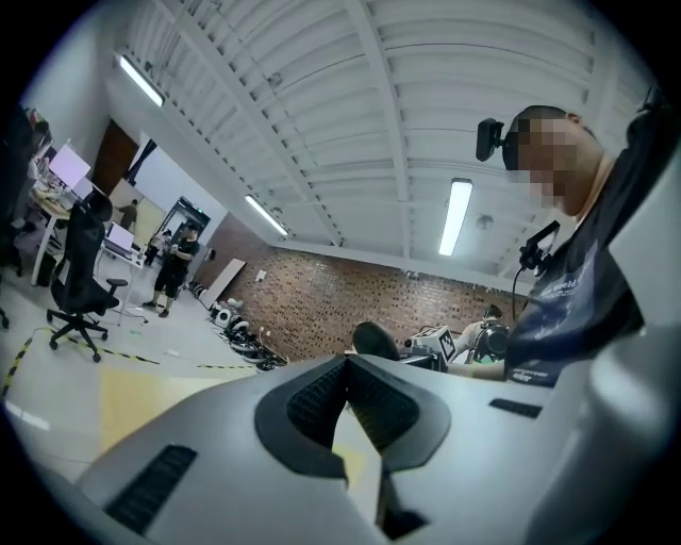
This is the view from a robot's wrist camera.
**Question:** If I'm looking through this camera, how far away is the spot at (x=244, y=284) (feet)?
**Answer:** The camera is 13.7 ft from the spot at (x=244, y=284).

**Question:** How far is the spot at (x=447, y=229) away from the spot at (x=265, y=316) (feet)?
**Answer:** That's roughly 12.5 ft.

**Question:** What is the depth value of the spot at (x=261, y=226) (feet)?
**Answer:** About 12.9 ft.

